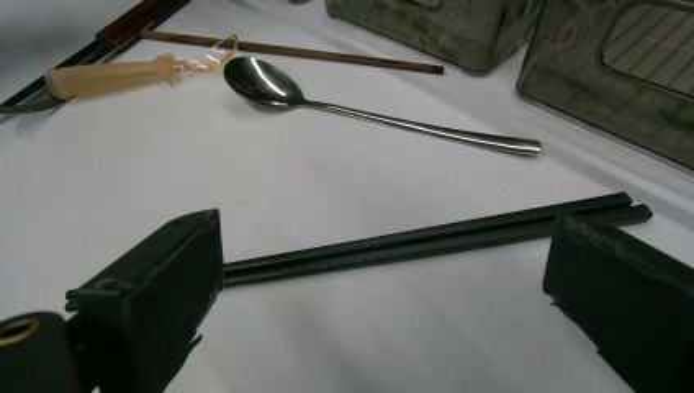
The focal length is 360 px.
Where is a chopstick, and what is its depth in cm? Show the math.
Pixel: (524, 225)
Edges: (434, 226), (439, 255)
Size in pixels = √((439 − 434)² + (255 − 226)²) = 29 px
Real size ≈ 1.2 cm
Depth = focal length × real size ÷ size in pixels = 360 × 1.2 ÷ 29 = 14.9 cm
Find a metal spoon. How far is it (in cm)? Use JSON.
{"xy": [259, 81], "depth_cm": 20.9}
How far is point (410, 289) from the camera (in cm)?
13.6
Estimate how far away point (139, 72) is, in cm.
23.8
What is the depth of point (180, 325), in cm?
6.8
